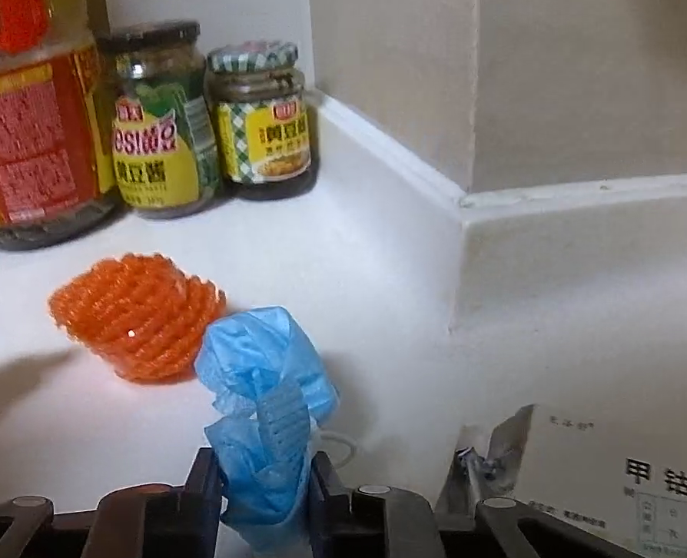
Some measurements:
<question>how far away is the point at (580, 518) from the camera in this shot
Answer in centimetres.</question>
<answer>14.2 cm</answer>
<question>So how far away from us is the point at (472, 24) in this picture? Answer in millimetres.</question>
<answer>209 mm</answer>
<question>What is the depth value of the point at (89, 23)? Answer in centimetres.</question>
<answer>34.9 cm</answer>
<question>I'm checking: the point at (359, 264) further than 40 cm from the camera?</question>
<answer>no</answer>
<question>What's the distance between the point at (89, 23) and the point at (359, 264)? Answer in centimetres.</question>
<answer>25.6 cm</answer>
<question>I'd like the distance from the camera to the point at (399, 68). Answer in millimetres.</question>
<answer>280 mm</answer>
